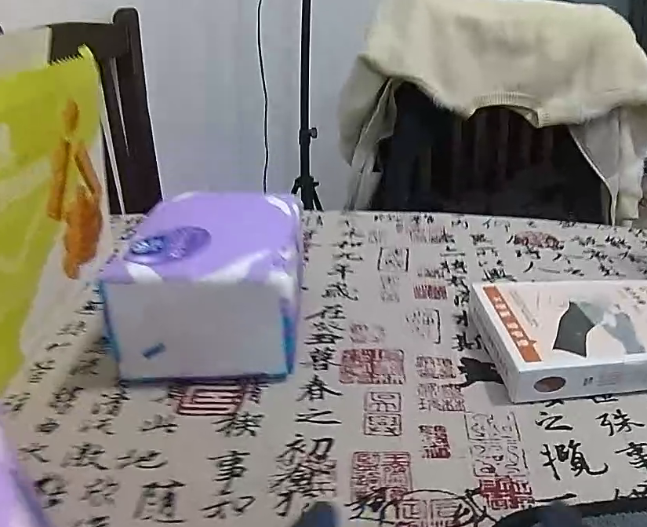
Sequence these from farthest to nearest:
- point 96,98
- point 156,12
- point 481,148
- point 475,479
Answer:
point 481,148 → point 156,12 → point 96,98 → point 475,479

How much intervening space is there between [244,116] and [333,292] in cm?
123.8

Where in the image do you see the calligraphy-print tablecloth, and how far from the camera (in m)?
[366,334], 0.343 m

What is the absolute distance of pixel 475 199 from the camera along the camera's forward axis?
1225 mm

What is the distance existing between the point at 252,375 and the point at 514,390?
0.135 meters

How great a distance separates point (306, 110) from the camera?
1.573 metres

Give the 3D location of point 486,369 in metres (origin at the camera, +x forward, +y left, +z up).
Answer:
(0.305, -0.088, -0.057)

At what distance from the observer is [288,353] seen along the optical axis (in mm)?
298

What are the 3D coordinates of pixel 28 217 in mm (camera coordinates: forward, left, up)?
(335, 186, 35)

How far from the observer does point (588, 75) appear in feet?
3.585

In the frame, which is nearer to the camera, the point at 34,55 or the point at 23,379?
the point at 23,379

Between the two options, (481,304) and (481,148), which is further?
(481,148)

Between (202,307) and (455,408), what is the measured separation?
13.4 centimetres

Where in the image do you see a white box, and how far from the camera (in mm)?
[601,338], 288 mm

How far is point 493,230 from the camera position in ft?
1.642

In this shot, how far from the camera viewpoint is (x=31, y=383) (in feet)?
1.023

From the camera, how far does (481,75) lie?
1137 mm

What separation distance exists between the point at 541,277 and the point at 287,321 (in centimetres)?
21.5

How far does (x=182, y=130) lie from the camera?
1.243 metres
